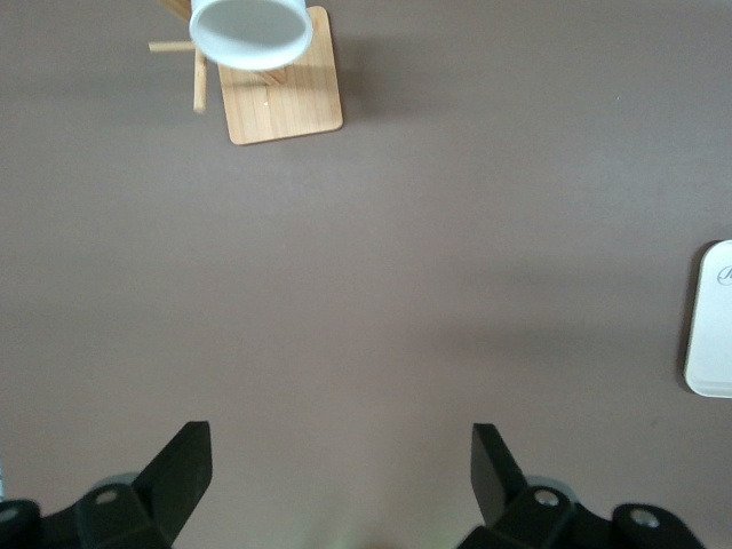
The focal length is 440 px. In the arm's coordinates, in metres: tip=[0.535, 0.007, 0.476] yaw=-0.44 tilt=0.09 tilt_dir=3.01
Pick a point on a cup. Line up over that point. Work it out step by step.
Cup: at (257, 45)
Spot straight below the gripper: (390, 283)
Error right in the image ≈ -0.093 m
Error up in the image ≈ 0.229 m
Image right, in the arm's axes = (cos(yaw), sin(yaw)) = (cos(-0.44), sin(-0.44)) = (0.905, -0.426)
Image up, in the arm's axes = (-sin(yaw), cos(yaw)) = (0.426, 0.905)
Move = error right * image right + error up * image up = -0.093 * (0.905, -0.426) + 0.229 * (0.426, 0.905) = (0.013, 0.247) m
Goal = tip + move = (0.535, 0.007) + (0.013, 0.247) = (0.548, 0.254) m
Length of the move = sqrt(0.013^2 + 0.247^2) = 0.247 m
Already lined up (within 0.02 m)? 0.247 >= 0.02, so no
